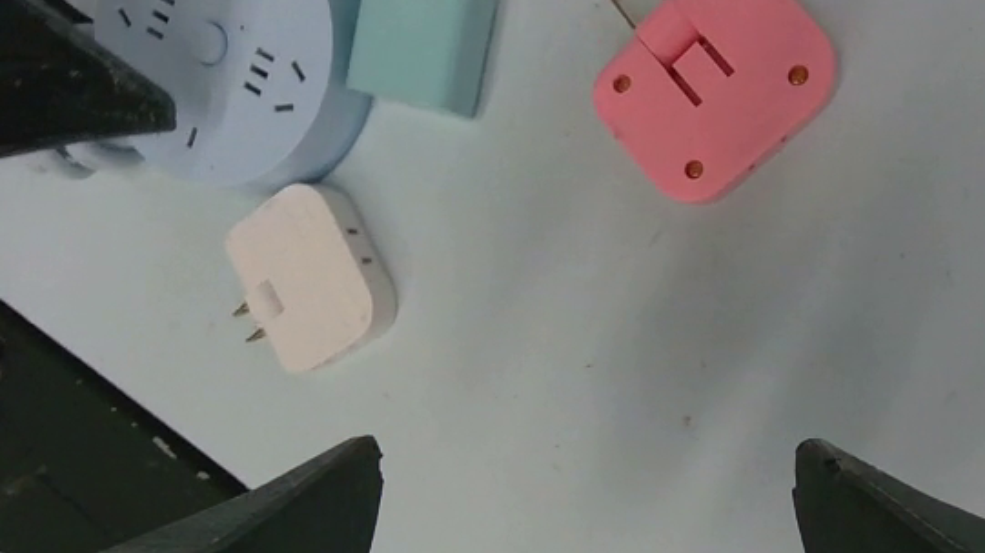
**Question:** Cropping slivers off the image's upper edge, which object is lost sooner, the white plug at (x=317, y=286) or the pink plug at (x=725, y=71)?
**Answer:** The pink plug

**Question:** A person stands in front of the camera, facing it. Which of their hands, right or left, is nearer to the pink plug at (x=725, y=71)?
**Answer:** Left

**Question:** To tow the pink plug at (x=725, y=71) farther from the white plug at (x=317, y=286), which way should the robot drag it, left or right?
**Answer:** Right

